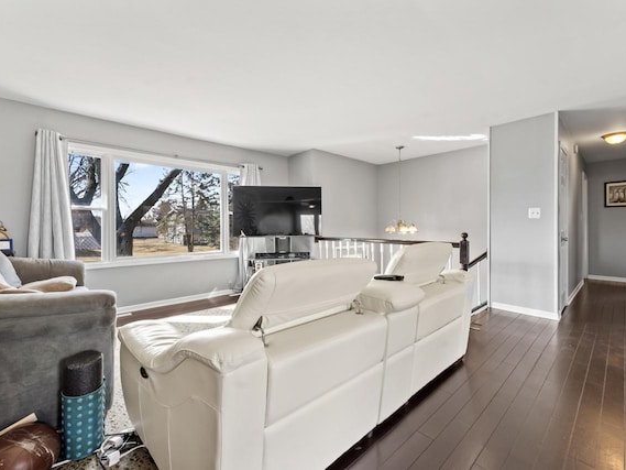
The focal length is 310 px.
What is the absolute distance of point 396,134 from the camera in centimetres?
464

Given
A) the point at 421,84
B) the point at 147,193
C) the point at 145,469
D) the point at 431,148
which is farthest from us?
the point at 431,148

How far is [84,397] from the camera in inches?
57.3

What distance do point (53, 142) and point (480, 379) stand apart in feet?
15.5

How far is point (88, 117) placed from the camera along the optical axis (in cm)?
380

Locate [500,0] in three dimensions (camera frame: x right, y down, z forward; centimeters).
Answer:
(111, -138, 185)

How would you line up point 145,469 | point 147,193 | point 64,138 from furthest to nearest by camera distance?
1. point 147,193
2. point 64,138
3. point 145,469

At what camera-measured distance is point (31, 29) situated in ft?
6.95

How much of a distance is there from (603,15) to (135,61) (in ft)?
10.8

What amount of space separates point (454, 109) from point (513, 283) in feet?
7.40

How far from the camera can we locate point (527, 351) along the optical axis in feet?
8.82

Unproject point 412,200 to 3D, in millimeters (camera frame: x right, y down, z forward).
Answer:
(2011, -692, 6359)

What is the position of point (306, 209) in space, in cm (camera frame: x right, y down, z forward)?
(-11, -42, 522)

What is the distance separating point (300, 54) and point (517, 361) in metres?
2.96

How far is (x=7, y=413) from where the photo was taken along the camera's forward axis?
145 cm

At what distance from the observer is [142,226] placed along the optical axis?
14.3ft

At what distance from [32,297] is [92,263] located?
2.73 m

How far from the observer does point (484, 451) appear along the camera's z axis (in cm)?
150

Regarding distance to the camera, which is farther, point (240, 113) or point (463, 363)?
point (240, 113)

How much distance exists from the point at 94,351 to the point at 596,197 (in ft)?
26.8

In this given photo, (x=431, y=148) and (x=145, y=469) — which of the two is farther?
(x=431, y=148)

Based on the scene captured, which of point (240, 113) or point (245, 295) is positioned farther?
point (240, 113)

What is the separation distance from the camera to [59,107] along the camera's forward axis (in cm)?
348
